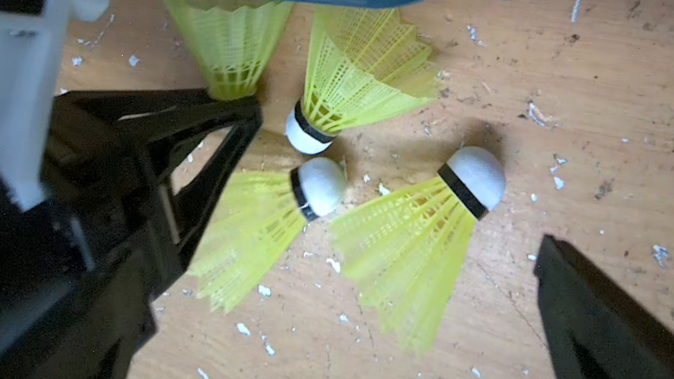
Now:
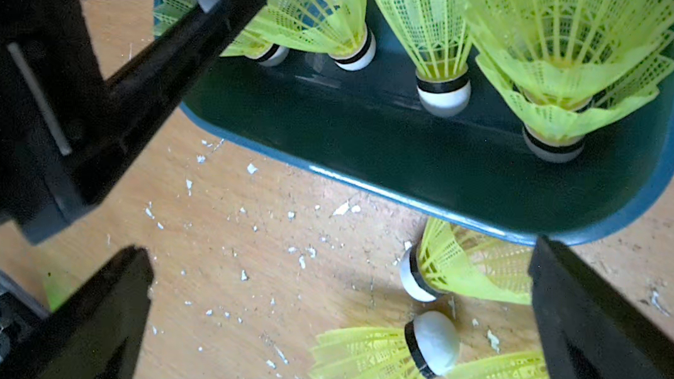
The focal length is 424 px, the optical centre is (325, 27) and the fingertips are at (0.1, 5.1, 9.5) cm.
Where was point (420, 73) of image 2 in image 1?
out of view
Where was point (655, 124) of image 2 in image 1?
out of view
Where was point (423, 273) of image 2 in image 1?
[313, 121]
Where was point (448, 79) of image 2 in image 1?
out of view
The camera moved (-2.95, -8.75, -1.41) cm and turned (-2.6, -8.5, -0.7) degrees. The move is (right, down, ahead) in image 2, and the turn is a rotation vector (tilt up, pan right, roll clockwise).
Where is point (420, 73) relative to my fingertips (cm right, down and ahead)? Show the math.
In image 1: out of view, so can't triangulate
Depth ≈ 21.0 cm
Right of the camera ≈ 4.7 cm
Down from the camera ≈ 2.1 cm
From the fingertips = (right, down, depth) - fingertips = (4.7, 2.1, 21.0) - (0.1, 5.1, 9.5) = (4.6, -3.0, 11.5) cm
If I closed now, would that point be between the fingertips? no
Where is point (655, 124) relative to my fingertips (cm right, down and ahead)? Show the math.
In image 1: out of view, so can't triangulate
Depth ≈ 14.2 cm
Right of the camera ≈ 11.1 cm
Down from the camera ≈ 3.1 cm
From the fingertips = (right, down, depth) - fingertips = (11.1, 3.1, 14.2) - (0.1, 5.1, 9.5) = (11.0, -2.0, 4.7) cm
If I closed now, would that point be between the fingertips? no
